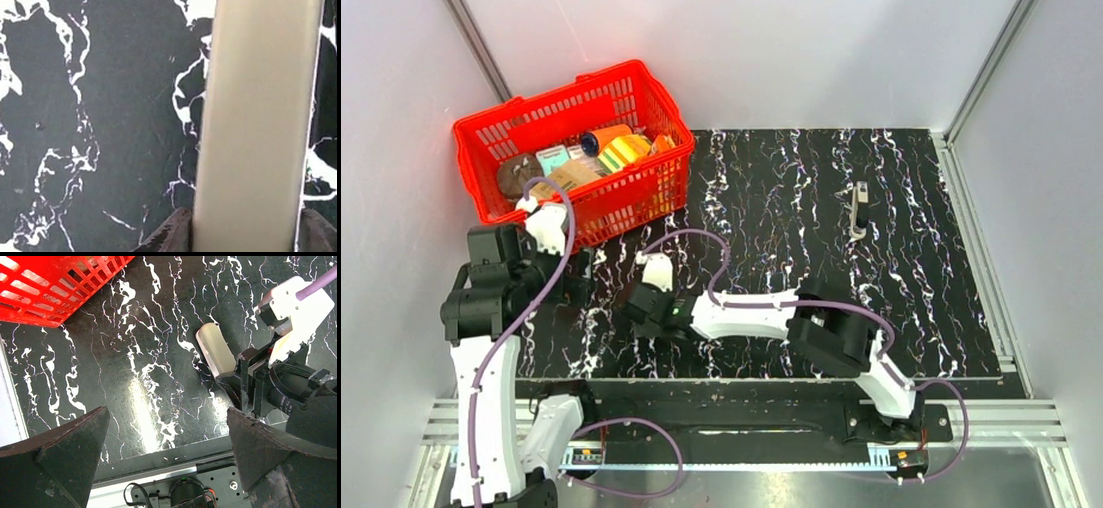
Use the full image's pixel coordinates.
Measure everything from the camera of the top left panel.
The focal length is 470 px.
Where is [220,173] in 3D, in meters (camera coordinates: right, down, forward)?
(0.015, 0.013, 0.129)

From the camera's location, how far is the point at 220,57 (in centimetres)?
13.1

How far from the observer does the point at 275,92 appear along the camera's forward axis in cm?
12.7

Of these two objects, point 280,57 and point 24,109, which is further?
point 24,109

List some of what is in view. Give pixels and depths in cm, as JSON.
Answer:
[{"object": "pale rounded bar", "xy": [262, 76], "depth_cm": 12.8}]

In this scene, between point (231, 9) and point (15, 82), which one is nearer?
point (231, 9)

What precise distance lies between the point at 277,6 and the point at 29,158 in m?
0.132

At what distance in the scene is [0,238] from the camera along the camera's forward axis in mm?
227

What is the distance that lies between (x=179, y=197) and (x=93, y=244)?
4.7 centimetres

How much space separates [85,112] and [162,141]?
0.117 ft

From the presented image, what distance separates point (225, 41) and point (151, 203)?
0.083m

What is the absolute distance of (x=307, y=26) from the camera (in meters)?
0.126

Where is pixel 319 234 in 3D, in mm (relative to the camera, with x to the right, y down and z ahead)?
(38, 27, 112)

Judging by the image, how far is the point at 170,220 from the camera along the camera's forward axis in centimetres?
13.5

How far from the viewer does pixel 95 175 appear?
0.200m

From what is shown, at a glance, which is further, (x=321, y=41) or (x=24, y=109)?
(x=24, y=109)

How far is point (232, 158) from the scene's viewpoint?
12.9 centimetres

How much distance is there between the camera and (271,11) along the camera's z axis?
5.02 inches
